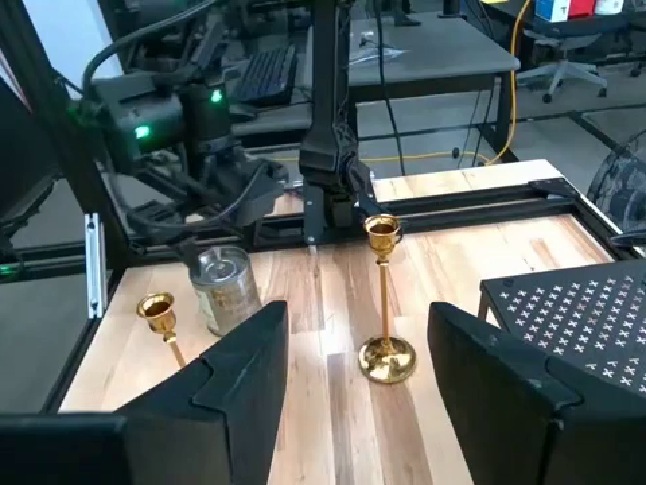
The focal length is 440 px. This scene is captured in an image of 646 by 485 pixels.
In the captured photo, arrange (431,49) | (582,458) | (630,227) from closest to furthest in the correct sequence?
(582,458)
(431,49)
(630,227)

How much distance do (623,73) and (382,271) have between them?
410.7 centimetres

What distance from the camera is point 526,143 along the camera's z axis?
8.895ft

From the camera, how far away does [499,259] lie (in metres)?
0.62

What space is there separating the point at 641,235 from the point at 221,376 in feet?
2.21

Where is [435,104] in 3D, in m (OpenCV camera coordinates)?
(0.881, -1.080, 3.392)

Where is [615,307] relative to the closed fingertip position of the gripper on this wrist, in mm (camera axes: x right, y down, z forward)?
(230, 35, 245)

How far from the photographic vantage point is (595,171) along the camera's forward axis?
93.15 inches

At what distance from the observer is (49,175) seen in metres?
3.12

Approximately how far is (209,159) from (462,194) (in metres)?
0.48

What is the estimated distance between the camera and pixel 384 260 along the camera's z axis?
1.345ft

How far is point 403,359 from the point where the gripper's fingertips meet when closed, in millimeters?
412

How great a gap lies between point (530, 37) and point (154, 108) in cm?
358.7

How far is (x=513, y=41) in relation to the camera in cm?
214.8

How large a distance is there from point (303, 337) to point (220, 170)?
0.24 metres

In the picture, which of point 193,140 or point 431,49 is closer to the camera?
point 193,140

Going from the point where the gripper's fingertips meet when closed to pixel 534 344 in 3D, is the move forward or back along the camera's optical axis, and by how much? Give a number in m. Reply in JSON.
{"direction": "forward", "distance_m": 0.227}

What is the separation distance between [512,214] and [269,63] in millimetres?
861

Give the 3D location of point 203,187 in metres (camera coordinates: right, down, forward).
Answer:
(-0.118, -0.054, 0.430)

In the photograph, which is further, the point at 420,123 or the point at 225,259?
the point at 420,123

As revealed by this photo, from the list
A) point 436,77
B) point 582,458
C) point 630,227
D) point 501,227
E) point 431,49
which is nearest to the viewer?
point 582,458

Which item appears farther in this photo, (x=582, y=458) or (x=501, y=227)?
(x=501, y=227)

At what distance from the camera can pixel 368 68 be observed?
953mm

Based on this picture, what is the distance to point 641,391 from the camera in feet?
0.97

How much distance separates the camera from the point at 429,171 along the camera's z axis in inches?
99.47

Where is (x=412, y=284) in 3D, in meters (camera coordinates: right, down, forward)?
(0.124, 0.059, 0.602)

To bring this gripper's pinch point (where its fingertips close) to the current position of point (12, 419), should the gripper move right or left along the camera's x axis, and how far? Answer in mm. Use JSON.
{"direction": "left", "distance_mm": 36}
